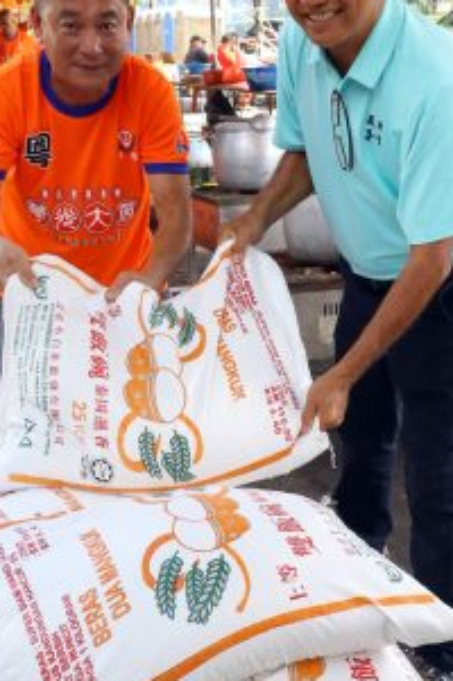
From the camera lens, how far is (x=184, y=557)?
159 cm

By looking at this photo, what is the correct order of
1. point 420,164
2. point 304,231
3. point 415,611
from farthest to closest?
point 304,231, point 420,164, point 415,611

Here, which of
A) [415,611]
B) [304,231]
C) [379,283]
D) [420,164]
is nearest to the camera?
[415,611]

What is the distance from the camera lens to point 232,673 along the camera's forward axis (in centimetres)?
149

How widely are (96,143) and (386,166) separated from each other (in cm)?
89

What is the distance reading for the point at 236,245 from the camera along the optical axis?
7.83 feet

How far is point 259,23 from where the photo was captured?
23554 millimetres

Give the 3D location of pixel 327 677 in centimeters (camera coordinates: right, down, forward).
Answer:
(16, 53, 157)

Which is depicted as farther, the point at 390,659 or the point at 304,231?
the point at 304,231

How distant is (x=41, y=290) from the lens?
2200 millimetres

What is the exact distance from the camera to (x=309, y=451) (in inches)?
85.9

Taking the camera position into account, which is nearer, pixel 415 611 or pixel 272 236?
pixel 415 611

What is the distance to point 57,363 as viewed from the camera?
6.98 ft

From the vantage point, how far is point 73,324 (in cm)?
217

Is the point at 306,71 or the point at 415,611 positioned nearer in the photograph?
the point at 415,611

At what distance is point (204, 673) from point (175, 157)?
5.31 ft

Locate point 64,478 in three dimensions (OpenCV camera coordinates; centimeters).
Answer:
(-32, 27, 203)

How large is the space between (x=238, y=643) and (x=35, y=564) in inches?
15.1

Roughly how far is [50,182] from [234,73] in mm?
12329

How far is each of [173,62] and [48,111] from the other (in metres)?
18.9

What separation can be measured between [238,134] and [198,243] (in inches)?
22.3

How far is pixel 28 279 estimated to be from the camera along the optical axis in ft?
7.23

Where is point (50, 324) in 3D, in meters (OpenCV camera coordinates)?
(-0.36, -0.03, 2.17)
